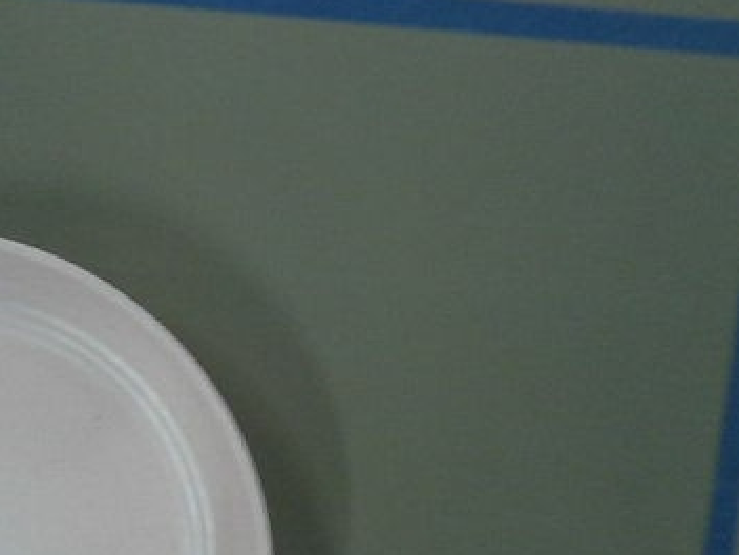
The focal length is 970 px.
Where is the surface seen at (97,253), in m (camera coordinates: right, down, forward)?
(-0.081, -0.007, 0.287)

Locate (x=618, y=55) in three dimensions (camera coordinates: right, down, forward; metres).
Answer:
(0.073, -0.065, 0.301)

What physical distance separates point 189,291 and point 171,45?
7.2cm

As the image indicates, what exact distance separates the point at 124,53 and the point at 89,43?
0.035ft

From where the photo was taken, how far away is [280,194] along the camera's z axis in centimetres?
29.2

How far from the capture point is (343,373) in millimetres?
294

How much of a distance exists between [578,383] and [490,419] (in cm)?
2.9

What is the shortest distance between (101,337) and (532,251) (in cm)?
13.0

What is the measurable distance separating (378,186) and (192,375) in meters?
0.08

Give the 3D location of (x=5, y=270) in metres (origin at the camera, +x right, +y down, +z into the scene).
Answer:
(-0.101, -0.002, 0.266)

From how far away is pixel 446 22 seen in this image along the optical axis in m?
0.30

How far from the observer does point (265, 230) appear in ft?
0.96

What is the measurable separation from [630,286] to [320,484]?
11.1cm

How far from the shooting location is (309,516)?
0.29 m

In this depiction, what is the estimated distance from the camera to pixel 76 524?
0.915ft

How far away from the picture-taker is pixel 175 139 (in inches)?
11.40

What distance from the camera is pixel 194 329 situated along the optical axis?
290 millimetres

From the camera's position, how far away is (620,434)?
0.30 m
